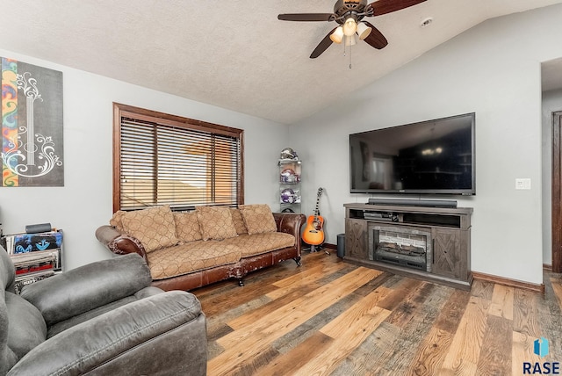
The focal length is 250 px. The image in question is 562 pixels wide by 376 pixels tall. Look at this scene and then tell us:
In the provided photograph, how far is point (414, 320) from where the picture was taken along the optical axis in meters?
2.05

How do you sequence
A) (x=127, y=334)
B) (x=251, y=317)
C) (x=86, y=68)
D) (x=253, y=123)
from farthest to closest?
(x=253, y=123)
(x=86, y=68)
(x=251, y=317)
(x=127, y=334)

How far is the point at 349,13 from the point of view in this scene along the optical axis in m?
1.91

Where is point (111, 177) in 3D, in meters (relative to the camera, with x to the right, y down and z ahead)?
(-1.92, -0.11, 2.80)

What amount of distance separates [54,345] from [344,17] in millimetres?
2489

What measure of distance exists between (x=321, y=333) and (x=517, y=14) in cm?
396

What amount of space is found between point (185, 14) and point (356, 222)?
3.11 metres

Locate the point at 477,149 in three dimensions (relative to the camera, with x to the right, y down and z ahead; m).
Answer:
(2.37, -0.46, 2.98)

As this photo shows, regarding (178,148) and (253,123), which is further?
(253,123)

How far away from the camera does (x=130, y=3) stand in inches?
77.5

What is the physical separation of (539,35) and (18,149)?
5333mm

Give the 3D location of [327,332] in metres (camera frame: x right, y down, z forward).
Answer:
(0.36, 1.10, 1.88)

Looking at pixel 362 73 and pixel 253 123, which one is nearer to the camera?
pixel 362 73

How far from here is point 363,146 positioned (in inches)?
147

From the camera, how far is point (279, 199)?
4.65 m

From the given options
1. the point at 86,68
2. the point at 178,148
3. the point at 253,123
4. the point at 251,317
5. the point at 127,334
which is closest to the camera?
the point at 127,334

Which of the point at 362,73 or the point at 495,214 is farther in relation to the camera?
the point at 362,73

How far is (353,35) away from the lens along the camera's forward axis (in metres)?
2.15

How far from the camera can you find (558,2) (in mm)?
2527

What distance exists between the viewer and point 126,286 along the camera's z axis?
4.78ft

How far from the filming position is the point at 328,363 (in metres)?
1.56

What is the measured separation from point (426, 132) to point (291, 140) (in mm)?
2418

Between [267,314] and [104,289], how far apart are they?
128 centimetres
